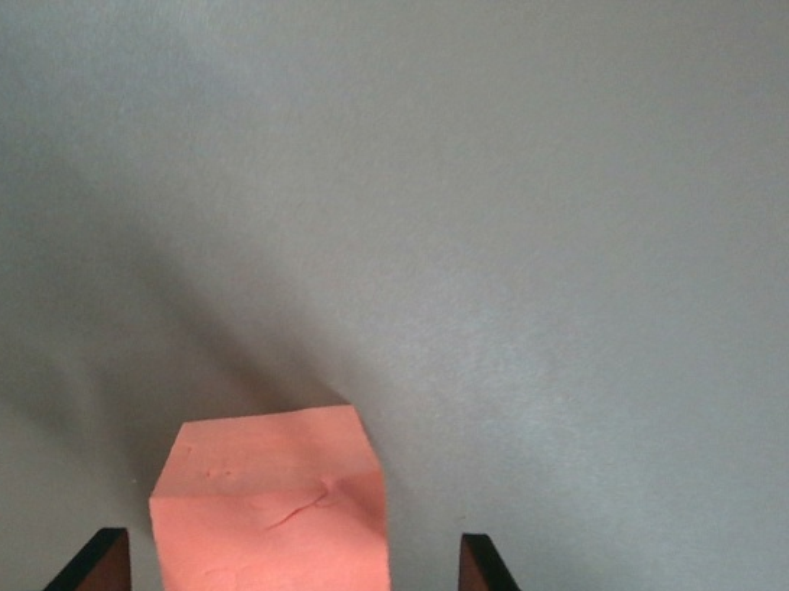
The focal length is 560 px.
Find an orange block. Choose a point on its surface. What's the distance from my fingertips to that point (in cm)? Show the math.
Where the fingertips would meet: at (296, 564), depth ≈ 16.4 cm
Orange block: at (270, 541), depth ≈ 13.3 cm
Ahead = object depth − fingertip depth = 13.3 − 16.4 = -3.1 cm
Right of the fingertips ≈ -0.4 cm
Down from the fingertips ≈ -1.7 cm
Distance = √(ahead² + right² + down²) = √((-3.1)² + (-0.4)² + (-1.7)²) = 3.6 cm
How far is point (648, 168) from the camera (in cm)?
19.1
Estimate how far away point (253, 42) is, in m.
0.174
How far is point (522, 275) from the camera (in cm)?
19.5
